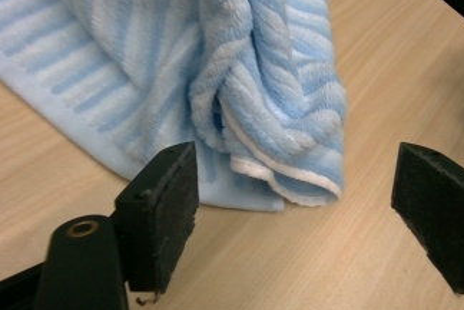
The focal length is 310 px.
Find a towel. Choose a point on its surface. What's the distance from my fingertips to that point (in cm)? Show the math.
Where the fingertips would meet: at (295, 164), depth ~ 11.4 cm
Towel: at (158, 59), depth ~ 18.2 cm
Forward = object depth - fingertip depth = 18.2 - 11.4 = 6.8 cm
Right of the fingertips ~ -7.5 cm
Down from the fingertips ~ -5.7 cm
Straight-line distance = sqrt(forward**2 + right**2 + down**2) = sqrt(6.8**2 + (-7.5)**2 + (-5.7)**2) = 11.6 cm
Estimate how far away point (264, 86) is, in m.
0.163
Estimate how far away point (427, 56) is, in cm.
30.3
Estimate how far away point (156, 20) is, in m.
0.177
